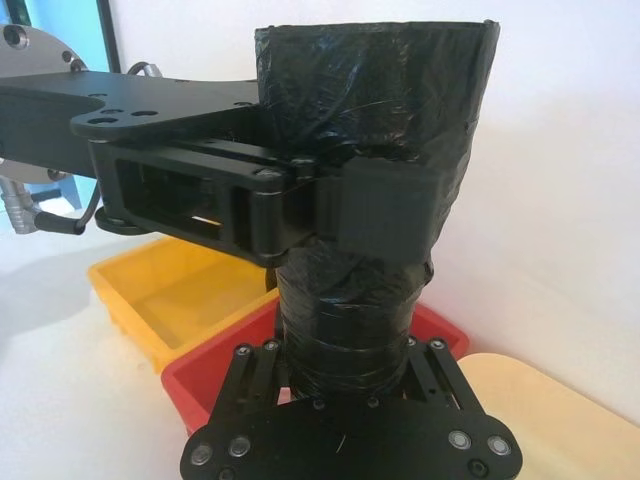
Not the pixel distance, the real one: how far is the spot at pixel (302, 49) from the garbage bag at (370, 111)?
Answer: 18 millimetres
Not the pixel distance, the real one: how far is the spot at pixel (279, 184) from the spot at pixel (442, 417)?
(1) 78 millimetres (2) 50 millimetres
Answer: (1)
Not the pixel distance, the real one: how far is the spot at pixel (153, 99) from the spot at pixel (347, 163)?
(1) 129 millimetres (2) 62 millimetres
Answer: (2)
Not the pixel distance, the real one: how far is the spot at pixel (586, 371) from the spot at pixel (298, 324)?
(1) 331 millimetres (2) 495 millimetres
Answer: (1)
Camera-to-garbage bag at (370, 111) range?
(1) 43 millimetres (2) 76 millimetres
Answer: (2)
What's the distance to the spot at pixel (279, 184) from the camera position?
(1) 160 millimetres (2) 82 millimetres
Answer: (2)
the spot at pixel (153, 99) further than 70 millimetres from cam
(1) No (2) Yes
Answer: (2)
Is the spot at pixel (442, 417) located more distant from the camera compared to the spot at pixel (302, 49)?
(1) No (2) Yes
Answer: (2)
